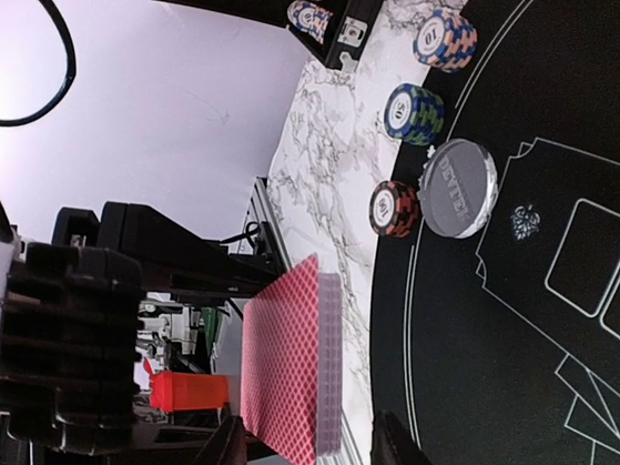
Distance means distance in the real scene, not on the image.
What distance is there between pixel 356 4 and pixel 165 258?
0.31m

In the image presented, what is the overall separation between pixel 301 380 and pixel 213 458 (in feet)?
0.15

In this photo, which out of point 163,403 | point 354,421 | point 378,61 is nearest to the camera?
point 354,421

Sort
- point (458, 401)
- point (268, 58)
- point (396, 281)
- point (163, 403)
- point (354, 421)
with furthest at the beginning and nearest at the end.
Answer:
point (163, 403) > point (268, 58) > point (354, 421) > point (396, 281) > point (458, 401)

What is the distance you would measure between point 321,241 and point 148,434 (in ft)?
1.00

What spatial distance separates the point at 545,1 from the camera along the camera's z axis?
0.524ft

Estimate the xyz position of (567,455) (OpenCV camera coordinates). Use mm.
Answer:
(119, 102, 128)

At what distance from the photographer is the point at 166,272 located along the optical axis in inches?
5.39

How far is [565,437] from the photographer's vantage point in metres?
0.13

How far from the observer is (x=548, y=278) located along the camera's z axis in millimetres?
160

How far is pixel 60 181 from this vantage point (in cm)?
58.8

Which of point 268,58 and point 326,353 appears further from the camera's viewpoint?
point 268,58

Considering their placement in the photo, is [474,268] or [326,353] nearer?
[326,353]

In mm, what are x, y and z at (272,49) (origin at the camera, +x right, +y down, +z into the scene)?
(-58, -287, 553)

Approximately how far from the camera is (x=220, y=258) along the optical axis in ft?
0.48

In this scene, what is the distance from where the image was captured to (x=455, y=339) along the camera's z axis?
0.699ft

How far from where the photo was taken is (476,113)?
0.699 feet

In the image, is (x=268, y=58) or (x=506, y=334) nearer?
(x=506, y=334)

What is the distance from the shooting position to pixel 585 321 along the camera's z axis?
13.7cm

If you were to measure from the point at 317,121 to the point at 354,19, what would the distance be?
14.3cm

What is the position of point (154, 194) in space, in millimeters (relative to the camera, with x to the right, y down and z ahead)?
(-282, -69, 657)

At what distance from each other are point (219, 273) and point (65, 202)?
637 mm

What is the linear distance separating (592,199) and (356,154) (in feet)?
0.78
